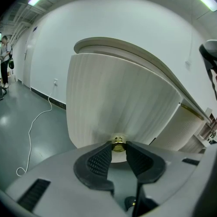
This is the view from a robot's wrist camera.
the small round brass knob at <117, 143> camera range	10.1 cm
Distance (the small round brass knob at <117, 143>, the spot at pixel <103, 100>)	7.6 cm
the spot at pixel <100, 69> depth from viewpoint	8.8 cm
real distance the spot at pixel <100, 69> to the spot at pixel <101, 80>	1.6 cm
